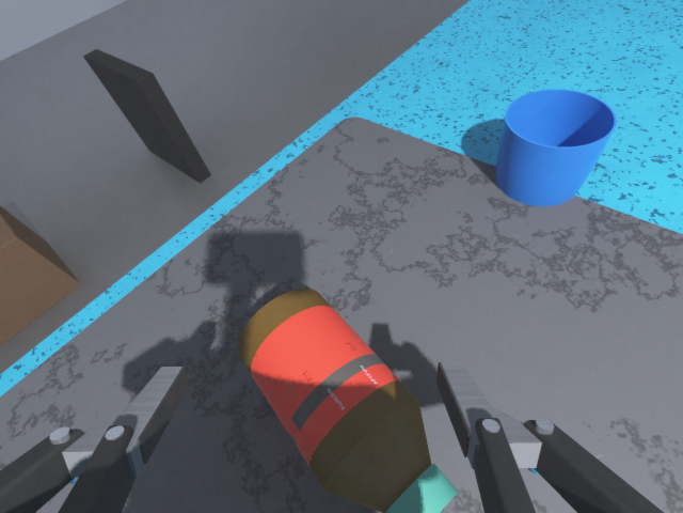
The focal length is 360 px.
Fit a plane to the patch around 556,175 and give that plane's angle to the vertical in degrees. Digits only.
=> 2
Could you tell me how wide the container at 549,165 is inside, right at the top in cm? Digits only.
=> 6.3
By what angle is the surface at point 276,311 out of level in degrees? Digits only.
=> 2
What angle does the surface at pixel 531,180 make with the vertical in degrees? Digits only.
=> 3
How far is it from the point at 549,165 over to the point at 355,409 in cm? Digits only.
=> 19.5
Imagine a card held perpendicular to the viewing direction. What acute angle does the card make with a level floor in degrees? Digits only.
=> 37
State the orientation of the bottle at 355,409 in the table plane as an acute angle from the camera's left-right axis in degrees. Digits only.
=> 52
